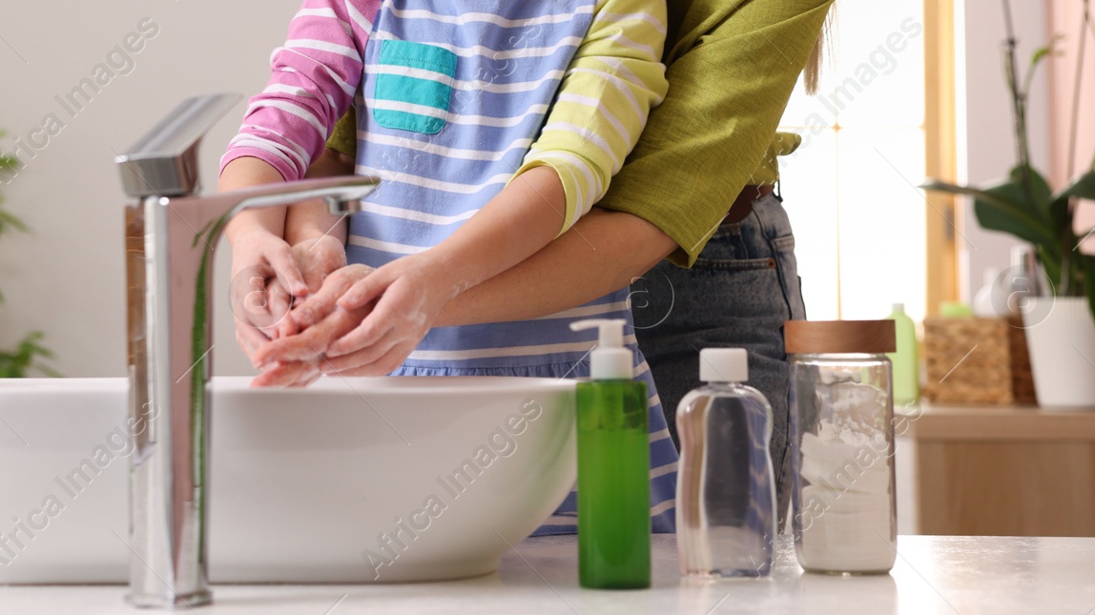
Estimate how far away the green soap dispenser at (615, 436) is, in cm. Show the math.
Endpoints: (609, 320), (616, 588)
Physical size ≈ 15.0 cm
Size in pixels = √((616 − 609)² + (588 − 320)²) = 268 px
Focal length ≈ 3370 px
Depth = focal length × physical size / size in pixels = 3370 × 15.0 / 268 = 188.6 cm
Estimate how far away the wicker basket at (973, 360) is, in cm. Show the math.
Endpoints: (925, 361), (1030, 361)
Physical size ≈ 15.4 cm
Size in pixels = 1030 − 925 = 105 px
Depth = focal length × physical size / size in pixels = 3370 × 15.4 / 105 = 494.3 cm
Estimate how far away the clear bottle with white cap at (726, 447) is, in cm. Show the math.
Endpoints: (726, 347), (726, 576)
Physical size ≈ 12.9 cm
Size in pixels = 576 − 347 = 229 px
Depth = focal length × physical size / size in pixels = 3370 × 12.9 / 229 = 189.8 cm
